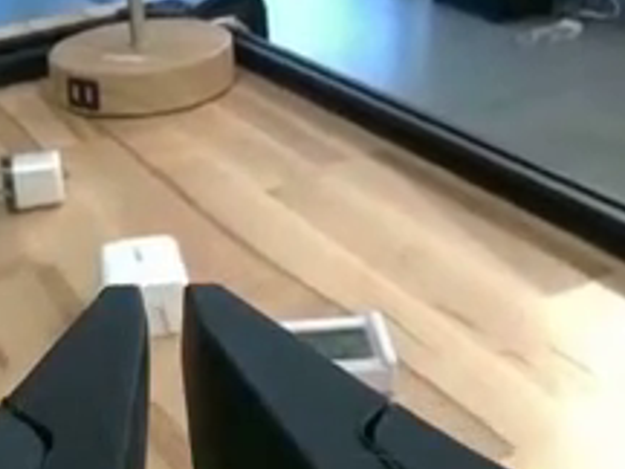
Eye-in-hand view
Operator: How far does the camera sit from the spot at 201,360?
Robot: 0.098m
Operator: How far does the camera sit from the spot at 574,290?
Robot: 0.452m
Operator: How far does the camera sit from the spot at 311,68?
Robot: 0.690m
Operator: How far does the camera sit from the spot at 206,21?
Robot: 0.791m
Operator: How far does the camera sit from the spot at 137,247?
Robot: 0.434m
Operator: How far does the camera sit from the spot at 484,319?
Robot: 0.431m
